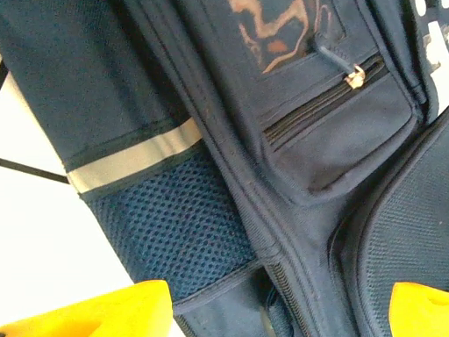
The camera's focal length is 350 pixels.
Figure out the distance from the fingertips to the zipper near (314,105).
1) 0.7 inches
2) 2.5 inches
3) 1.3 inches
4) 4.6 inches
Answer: 4
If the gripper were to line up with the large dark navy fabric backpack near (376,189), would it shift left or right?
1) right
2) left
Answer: 1
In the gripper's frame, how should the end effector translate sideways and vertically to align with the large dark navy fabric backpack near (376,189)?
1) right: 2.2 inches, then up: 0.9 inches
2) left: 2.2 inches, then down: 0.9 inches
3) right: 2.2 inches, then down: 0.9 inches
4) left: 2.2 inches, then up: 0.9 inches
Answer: 3
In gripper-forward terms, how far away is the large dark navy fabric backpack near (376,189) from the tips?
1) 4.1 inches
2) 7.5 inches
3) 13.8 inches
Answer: 1
